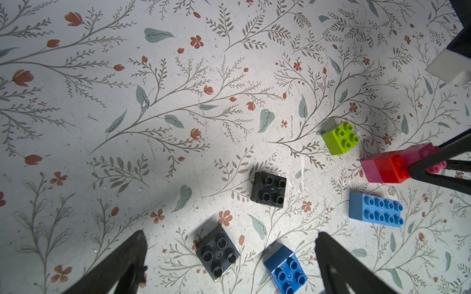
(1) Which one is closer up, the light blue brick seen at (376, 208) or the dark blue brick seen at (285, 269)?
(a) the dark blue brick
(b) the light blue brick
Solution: a
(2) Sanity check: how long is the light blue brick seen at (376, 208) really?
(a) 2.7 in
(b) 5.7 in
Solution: a
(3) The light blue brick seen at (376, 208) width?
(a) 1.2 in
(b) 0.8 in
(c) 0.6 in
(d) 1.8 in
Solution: a
